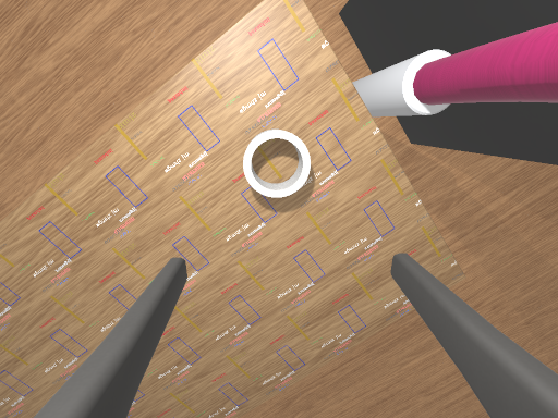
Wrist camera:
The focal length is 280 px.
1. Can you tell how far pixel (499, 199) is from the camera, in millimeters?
I'd estimate 1375 mm.
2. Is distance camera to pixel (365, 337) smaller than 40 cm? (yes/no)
no
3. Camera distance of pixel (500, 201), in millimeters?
1379 mm from the camera.
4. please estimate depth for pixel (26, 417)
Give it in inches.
Around 22.7 in.
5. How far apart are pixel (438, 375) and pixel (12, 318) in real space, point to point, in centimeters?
Approximately 205.9 cm.
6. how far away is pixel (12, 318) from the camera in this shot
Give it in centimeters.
About 50.5 cm from the camera.
